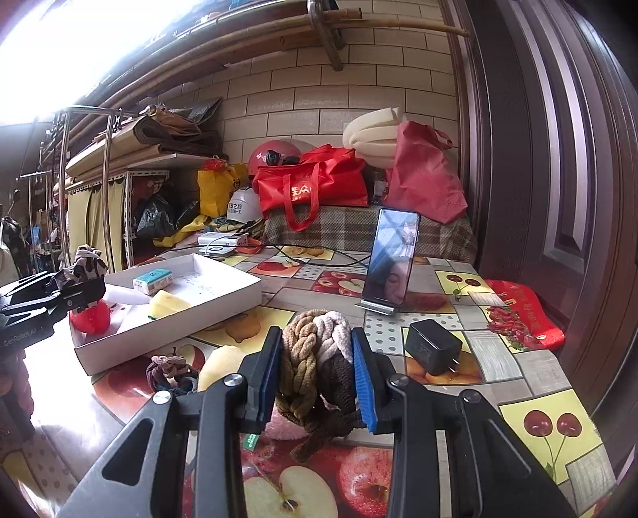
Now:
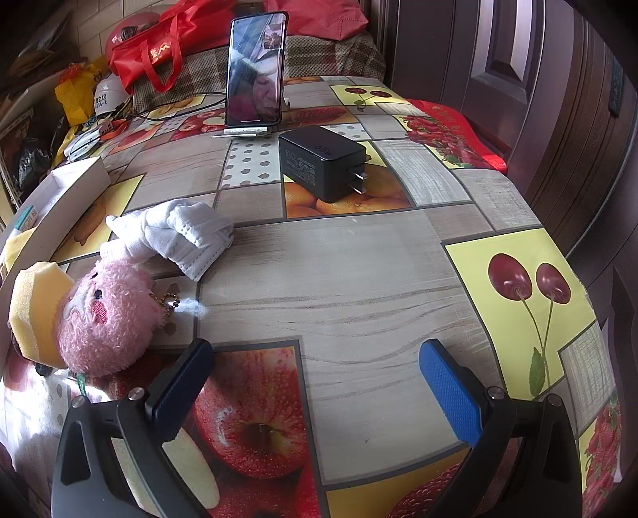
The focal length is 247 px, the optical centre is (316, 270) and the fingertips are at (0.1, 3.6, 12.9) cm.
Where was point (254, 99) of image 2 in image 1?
[388, 284]
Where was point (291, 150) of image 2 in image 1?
[415, 336]
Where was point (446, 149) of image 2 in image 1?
[513, 336]
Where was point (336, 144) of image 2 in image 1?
[444, 338]
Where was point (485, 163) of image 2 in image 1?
[539, 345]
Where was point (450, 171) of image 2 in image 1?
[513, 355]
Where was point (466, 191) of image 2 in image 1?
[520, 369]
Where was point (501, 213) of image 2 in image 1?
[541, 383]
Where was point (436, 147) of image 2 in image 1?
[506, 336]
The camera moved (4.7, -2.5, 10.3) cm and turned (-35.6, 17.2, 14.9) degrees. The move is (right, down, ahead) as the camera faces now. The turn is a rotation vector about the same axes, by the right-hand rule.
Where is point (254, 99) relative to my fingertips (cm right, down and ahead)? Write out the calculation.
Same point in image 1: (388, 284)
Lens distortion: too large to triangulate
Depth by eye ≈ 22.9 cm
Right of the camera ≈ -7.1 cm
Down from the camera ≈ -19.8 cm
From the fingertips = (right, down, depth) - fingertips = (-7.1, -19.8, 22.9) - (0.1, 3.6, 12.9) = (-7.2, -23.4, 10.0) cm
Between the fingers? no
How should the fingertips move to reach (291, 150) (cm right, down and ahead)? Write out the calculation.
Same point in image 1: (415, 336)
Lens distortion: too large to triangulate
Depth by eye ≈ 16.9 cm
Right of the camera ≈ -1.9 cm
Down from the camera ≈ -9.0 cm
From the fingertips = (right, down, depth) - fingertips = (-1.9, -9.0, 16.9) - (0.1, 3.6, 12.9) = (-2.0, -12.6, 4.0) cm
Between the fingers? no
